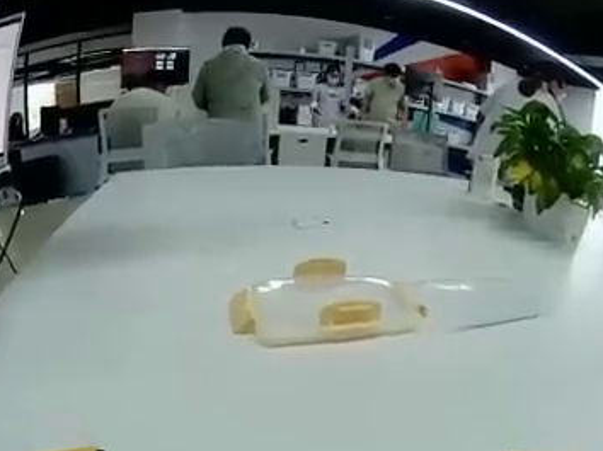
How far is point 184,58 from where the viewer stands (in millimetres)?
3108

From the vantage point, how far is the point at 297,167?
4.012ft

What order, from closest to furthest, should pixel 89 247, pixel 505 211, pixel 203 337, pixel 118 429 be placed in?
pixel 118 429, pixel 203 337, pixel 89 247, pixel 505 211

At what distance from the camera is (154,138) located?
133.8 cm

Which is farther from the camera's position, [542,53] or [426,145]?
[542,53]

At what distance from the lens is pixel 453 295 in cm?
43.6

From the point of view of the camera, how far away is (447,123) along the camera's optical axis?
203.05 inches

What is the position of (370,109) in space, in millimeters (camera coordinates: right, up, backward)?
(873, 1519, -4448)

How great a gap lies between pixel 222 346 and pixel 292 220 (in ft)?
1.246

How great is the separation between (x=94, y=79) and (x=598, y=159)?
6.265 meters

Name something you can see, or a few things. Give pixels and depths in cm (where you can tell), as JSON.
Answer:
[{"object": "clear plastic food container", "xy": [322, 310]}, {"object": "white table", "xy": [273, 431], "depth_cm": 22.1}]

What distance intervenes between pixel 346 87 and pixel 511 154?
16.803 ft

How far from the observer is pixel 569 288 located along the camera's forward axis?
1.612 ft

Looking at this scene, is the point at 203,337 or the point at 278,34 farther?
the point at 278,34

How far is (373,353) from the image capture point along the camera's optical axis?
0.314 meters

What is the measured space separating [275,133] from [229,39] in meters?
0.945

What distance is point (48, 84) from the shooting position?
4.556 metres

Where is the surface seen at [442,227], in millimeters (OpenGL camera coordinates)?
(293, 4, -717)
